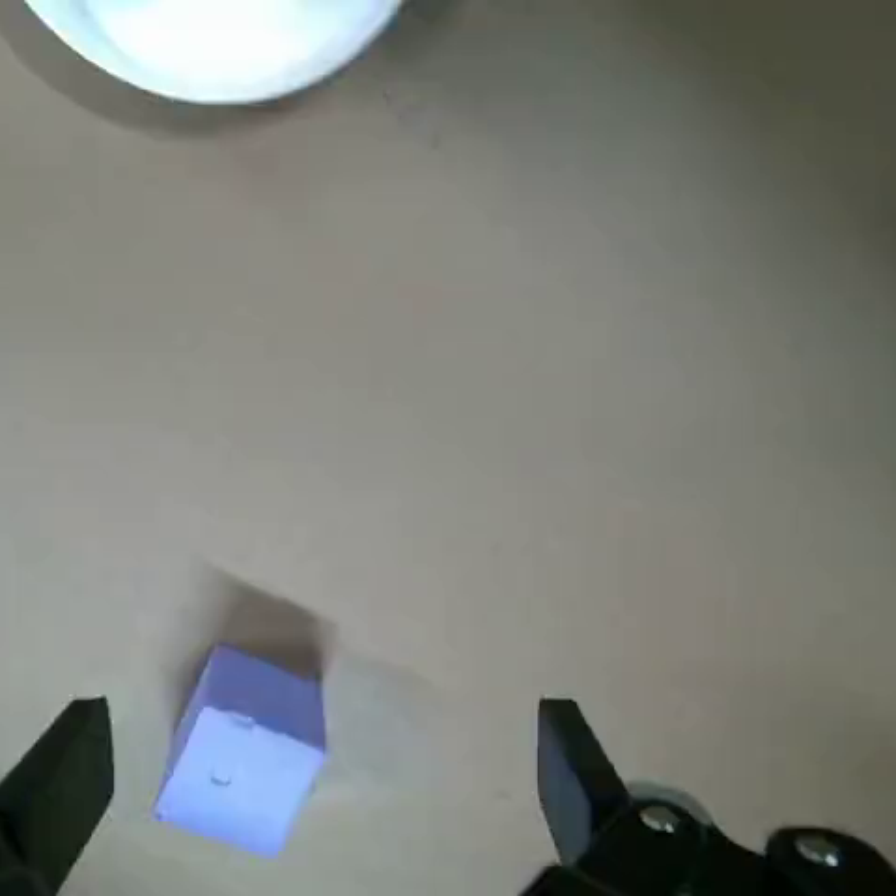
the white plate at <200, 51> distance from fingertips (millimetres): 271
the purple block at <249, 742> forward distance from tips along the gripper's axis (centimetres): 13.5
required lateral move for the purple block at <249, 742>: left
